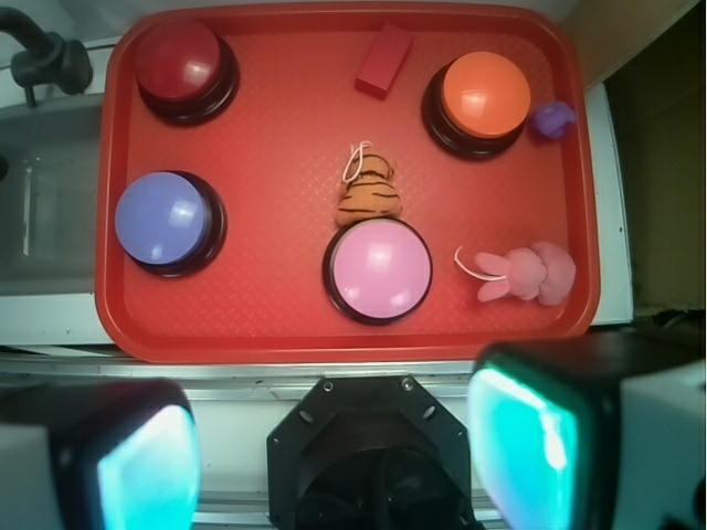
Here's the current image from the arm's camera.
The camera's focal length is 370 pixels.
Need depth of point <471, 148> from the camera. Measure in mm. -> ~292 millimeters.
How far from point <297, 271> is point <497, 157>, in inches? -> ~7.6 inches.
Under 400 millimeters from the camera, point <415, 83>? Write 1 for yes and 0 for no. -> 1
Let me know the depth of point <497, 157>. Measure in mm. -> ~302 millimeters.
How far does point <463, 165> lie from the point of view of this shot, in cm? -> ~30.1 centimeters.
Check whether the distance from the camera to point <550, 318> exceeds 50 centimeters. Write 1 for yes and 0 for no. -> 0
